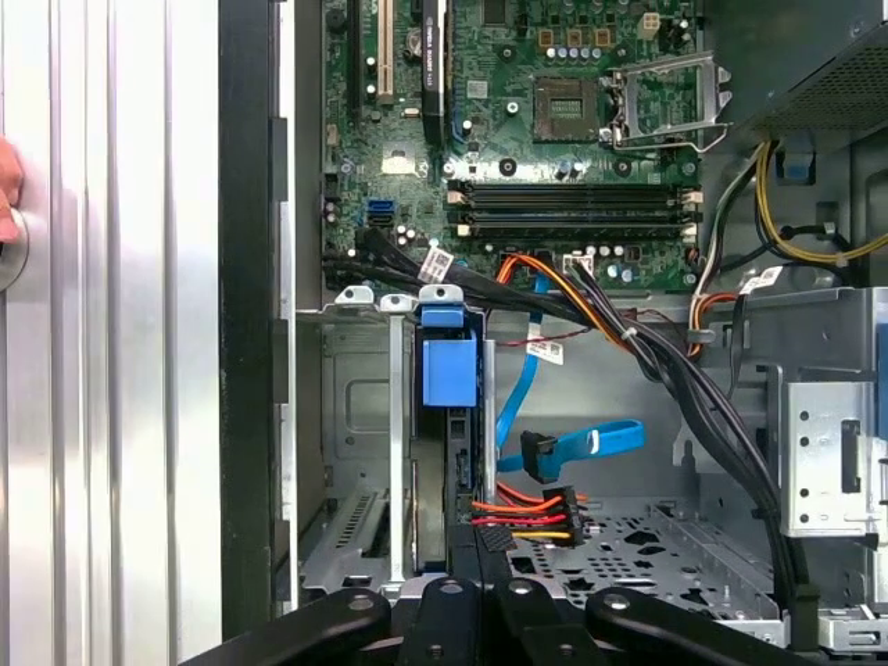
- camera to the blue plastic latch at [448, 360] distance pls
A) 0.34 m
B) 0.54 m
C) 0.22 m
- C
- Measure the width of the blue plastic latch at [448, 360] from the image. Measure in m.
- 0.02 m
